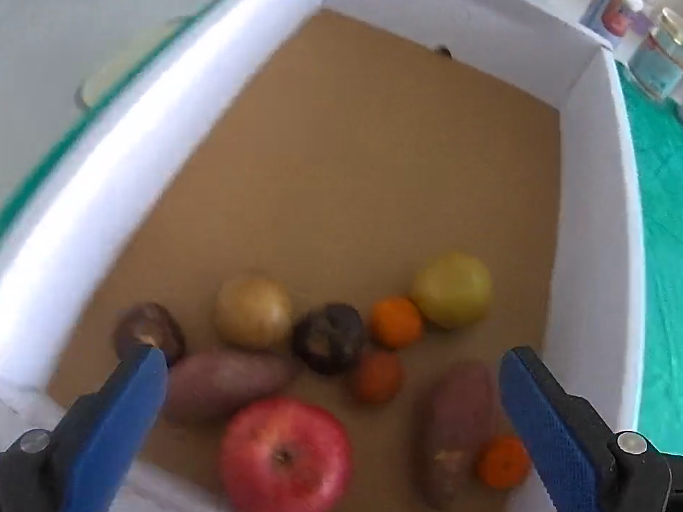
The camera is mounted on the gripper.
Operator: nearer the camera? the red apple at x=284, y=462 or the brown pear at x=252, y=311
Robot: The nearer one is the red apple.
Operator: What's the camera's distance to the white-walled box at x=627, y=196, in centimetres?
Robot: The white-walled box at x=627, y=196 sits about 23.6 centimetres away.
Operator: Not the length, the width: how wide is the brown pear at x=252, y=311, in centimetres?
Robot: About 4.3 centimetres across.
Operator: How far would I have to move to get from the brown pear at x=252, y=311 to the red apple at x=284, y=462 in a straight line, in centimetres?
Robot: Somewhere around 8.0 centimetres.
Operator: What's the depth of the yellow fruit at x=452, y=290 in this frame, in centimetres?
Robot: 24.2 centimetres.
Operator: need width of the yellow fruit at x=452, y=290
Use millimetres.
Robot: I'd say 46 millimetres.
